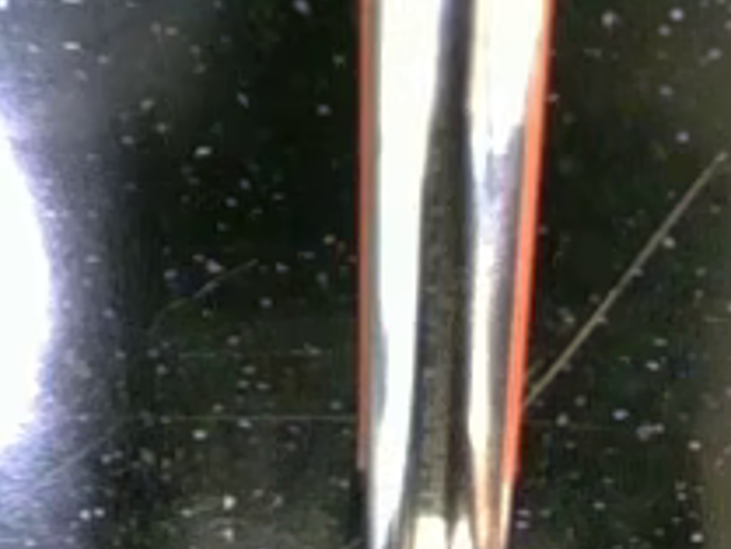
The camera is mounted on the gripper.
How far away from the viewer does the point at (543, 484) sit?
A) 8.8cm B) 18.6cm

A

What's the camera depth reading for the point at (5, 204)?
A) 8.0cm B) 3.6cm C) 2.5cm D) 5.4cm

A

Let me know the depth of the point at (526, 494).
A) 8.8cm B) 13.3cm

A

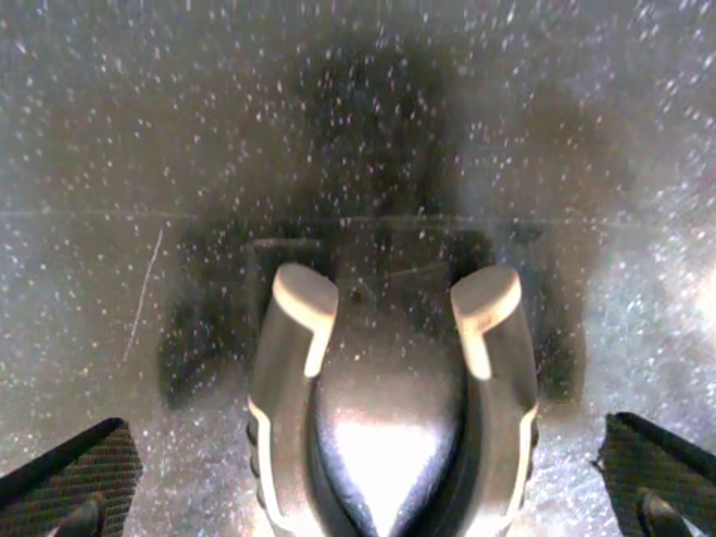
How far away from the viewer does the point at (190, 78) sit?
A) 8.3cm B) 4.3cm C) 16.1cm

A

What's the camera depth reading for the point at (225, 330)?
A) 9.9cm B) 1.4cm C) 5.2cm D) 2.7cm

A

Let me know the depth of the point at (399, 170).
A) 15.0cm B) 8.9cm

B

